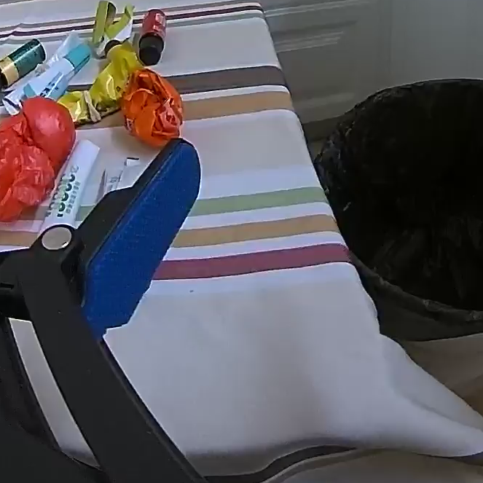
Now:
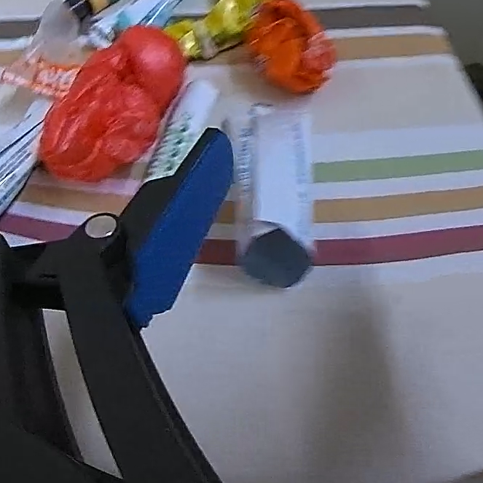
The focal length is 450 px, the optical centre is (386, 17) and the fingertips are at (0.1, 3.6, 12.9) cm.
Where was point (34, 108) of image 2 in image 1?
out of view
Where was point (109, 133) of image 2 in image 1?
[16, 183]
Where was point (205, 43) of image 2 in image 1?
[92, 109]
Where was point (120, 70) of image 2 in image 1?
[22, 134]
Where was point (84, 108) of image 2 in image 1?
out of view
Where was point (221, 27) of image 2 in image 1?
[103, 95]
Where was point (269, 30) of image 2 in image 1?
[132, 98]
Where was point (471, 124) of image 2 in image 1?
[300, 167]
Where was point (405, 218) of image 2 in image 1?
[239, 242]
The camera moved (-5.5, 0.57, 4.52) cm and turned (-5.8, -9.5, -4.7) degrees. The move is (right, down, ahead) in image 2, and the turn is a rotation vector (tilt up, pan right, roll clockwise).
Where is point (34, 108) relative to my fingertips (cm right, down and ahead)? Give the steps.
Same point in image 1: out of view, so can't triangulate
Depth: about 17.7 cm
Right of the camera: about -18.2 cm
Down from the camera: about 4.7 cm
From the fingertips = (right, down, depth) - fingertips = (-18.2, 4.7, 17.7) - (0.1, 3.6, 12.9) = (-18.3, 1.1, 4.8) cm
Between the fingers? no
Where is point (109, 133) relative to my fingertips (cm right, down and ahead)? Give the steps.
Same point in image 1: (16, 183)
Lens distortion: too large to triangulate
Depth: about 15.7 cm
Right of the camera: about -11.5 cm
Down from the camera: about 4.8 cm
From the fingertips = (right, down, depth) - fingertips = (-11.5, 4.8, 15.7) - (0.1, 3.6, 12.9) = (-11.6, 1.2, 2.8) cm
Between the fingers? no
